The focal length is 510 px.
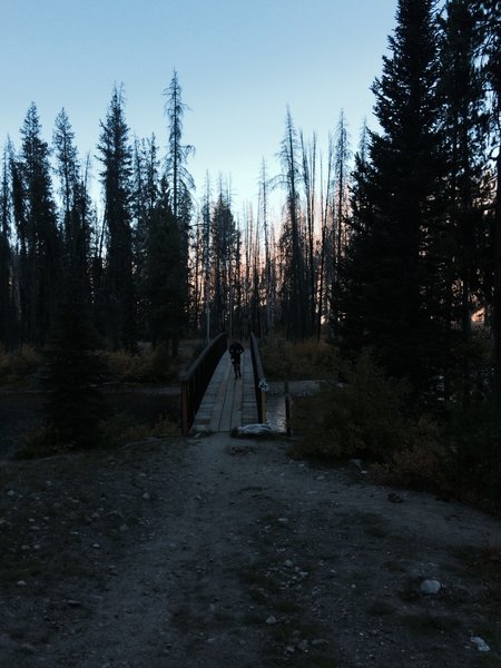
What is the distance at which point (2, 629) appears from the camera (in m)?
3.60

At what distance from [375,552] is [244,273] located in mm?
73014

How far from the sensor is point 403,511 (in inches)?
246

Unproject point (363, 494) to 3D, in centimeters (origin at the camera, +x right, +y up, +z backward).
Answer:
(156, -222, -701)

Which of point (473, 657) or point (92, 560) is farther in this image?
point (92, 560)

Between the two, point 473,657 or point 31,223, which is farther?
point 31,223

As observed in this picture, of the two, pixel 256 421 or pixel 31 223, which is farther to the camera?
pixel 31 223

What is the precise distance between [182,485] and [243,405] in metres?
6.91

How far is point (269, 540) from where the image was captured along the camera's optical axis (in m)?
5.54

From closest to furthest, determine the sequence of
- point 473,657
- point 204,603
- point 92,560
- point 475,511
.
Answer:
1. point 473,657
2. point 204,603
3. point 92,560
4. point 475,511

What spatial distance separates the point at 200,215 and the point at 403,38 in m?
44.0

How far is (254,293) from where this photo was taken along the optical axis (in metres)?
56.6

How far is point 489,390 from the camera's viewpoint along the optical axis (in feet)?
35.9

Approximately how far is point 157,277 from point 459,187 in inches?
801

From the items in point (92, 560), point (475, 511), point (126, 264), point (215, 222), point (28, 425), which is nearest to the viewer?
point (92, 560)

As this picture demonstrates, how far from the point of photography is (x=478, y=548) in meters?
5.13

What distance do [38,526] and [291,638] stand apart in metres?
3.25

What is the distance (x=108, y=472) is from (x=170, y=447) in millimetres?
2232

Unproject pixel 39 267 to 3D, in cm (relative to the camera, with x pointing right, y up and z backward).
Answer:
(-1698, 533, -4091)

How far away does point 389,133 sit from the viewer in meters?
15.9

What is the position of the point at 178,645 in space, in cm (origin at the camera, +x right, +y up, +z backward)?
(-51, -220, -360)

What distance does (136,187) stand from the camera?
44.6 m

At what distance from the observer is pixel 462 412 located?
22.5 feet
